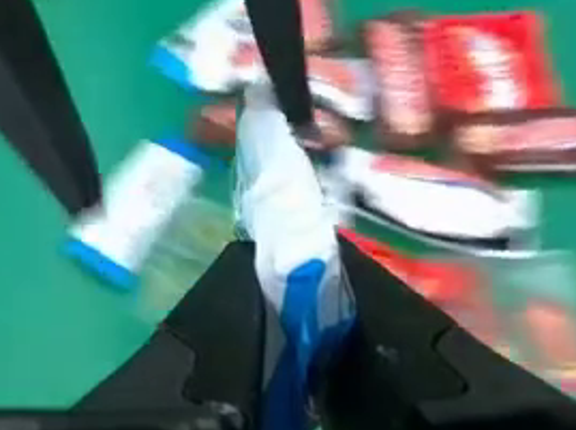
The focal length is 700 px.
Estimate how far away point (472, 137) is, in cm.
37.3
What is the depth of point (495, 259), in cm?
34.9
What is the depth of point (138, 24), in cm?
45.9
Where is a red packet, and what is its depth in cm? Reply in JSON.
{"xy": [491, 73], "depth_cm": 40.3}
